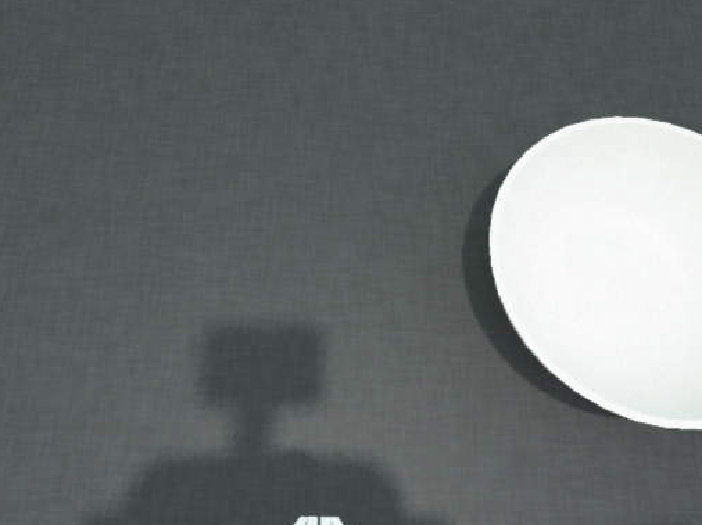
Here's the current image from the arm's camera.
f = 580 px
The image puts the bowl at x=636, y=269 at a depth of 29 cm.
The distance between the lens and pixel x=63, y=333 is 26 cm.
The bowl at x=636, y=269 lies at a distance from pixel x=63, y=333 of about 27 cm.
